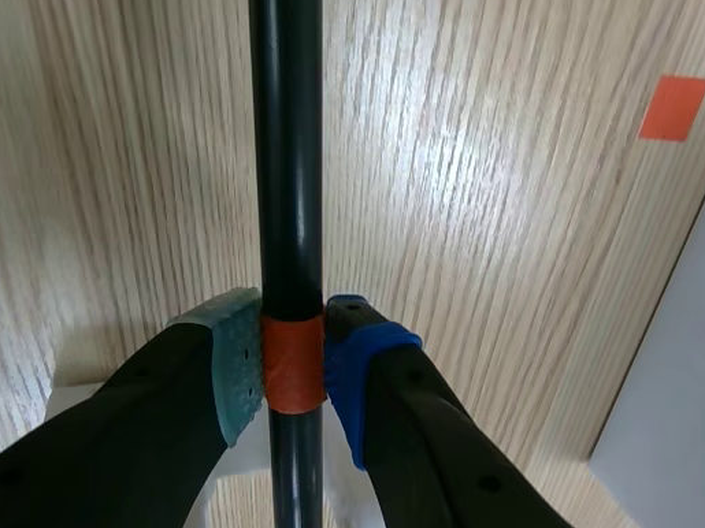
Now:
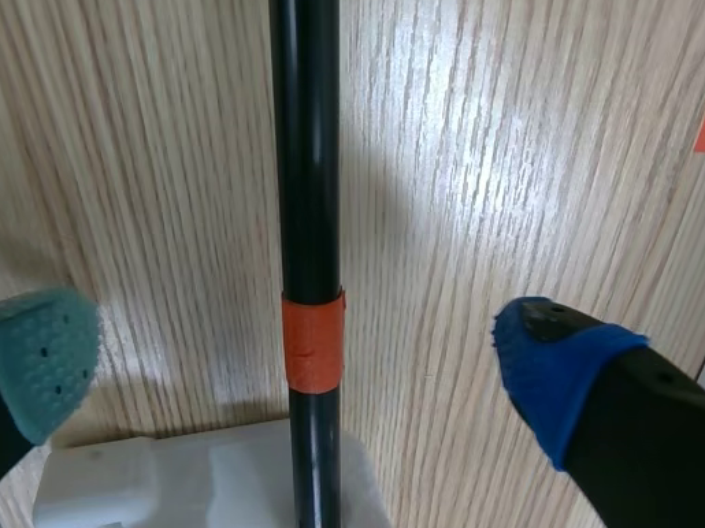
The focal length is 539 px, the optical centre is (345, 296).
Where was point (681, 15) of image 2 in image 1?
[629, 16]
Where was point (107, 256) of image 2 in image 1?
[119, 204]
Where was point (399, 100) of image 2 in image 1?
[386, 75]
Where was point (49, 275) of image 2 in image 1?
[66, 220]
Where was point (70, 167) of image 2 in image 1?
[92, 118]
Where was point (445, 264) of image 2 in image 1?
[421, 228]
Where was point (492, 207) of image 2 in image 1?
[464, 177]
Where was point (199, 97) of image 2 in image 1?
[212, 61]
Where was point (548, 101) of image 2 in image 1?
[515, 84]
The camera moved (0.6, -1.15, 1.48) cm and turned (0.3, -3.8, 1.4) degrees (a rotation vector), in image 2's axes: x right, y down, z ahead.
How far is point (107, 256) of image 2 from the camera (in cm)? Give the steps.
Match in image 1: (119, 204)
Lens distortion: small
With the camera's turn undone = (119, 204) rotated by (-0.3, 3.8, -1.4) degrees = (158, 214)
Disparity in x = 158 − 107 = 51 px
Pixels from centre = 158 − 345 = -187 px
Depth = (focal length × move right − pixels from centre × move ahead) ÷ disparity = (539 × 0.6 − (-187) × 1.48) ÷ 51 = (323.4 − (-276.76)) ÷ 51 = 600.16 ÷ 51 = 11.8 cm
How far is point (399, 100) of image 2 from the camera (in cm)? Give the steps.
Match in image 1: (386, 75)
Lens distortion: small
With the camera's turn undone = (386, 75) rotated by (-0.3, 3.8, -1.4) degrees = (417, 75)
Disparity in y = 75 − 100 = -25 px
Pixels from centre = 75 − 296 = -221 px
Depth = (focal length × move down − pixels from centre × move ahead) ÷ disparity = (539 × (-1.15) − (-221) × 1.48) ÷ (-25) = (-619.85 − (-327.08)) ÷ (-25) = -292.77 ÷ (-25) = 11.7 cm
